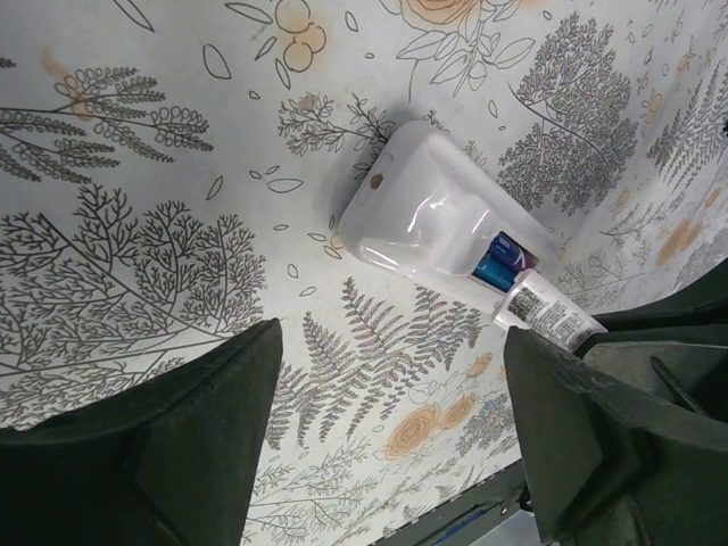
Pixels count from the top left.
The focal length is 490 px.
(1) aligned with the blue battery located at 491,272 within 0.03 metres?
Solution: No.
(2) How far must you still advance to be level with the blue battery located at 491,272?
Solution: Approx. 5.3 centimetres.
